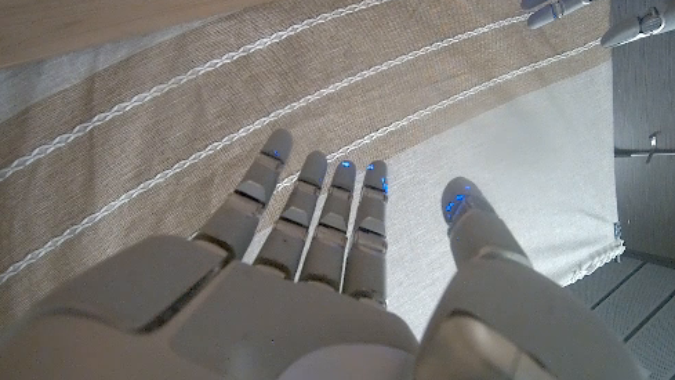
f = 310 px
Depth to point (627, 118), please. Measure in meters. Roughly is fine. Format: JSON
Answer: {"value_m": 1.5}
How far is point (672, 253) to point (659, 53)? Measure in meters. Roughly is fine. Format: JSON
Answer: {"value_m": 1.0}
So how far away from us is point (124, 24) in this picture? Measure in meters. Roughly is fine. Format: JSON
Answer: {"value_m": 0.4}
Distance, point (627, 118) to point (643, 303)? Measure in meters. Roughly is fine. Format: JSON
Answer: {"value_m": 0.8}
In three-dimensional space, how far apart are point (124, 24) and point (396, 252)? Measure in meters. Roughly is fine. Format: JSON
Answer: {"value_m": 0.6}
